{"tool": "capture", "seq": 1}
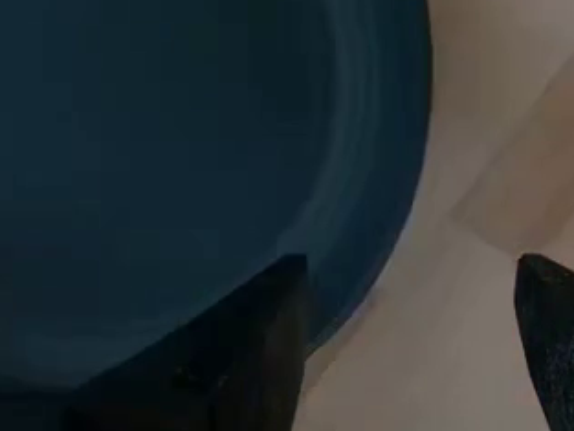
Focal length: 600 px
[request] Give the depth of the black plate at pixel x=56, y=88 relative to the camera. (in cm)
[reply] 16.6
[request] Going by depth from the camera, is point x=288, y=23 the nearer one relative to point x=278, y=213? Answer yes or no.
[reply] yes
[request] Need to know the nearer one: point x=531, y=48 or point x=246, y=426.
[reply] point x=246, y=426
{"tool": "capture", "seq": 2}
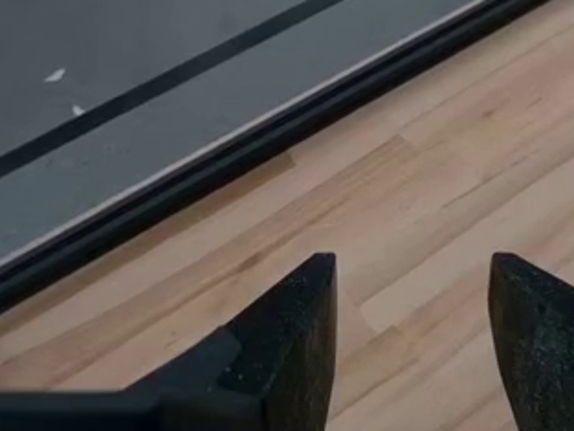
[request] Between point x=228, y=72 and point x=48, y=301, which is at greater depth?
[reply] point x=228, y=72
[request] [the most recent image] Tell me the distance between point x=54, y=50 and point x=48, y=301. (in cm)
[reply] 173.4
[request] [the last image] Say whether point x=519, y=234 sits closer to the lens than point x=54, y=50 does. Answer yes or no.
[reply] yes
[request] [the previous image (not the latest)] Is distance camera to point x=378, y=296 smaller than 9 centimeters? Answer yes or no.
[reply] no
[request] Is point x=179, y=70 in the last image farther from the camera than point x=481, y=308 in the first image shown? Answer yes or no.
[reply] yes
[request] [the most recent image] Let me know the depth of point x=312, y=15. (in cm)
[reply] 186.2
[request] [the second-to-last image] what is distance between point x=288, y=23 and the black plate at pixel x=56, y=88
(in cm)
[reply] 6.6
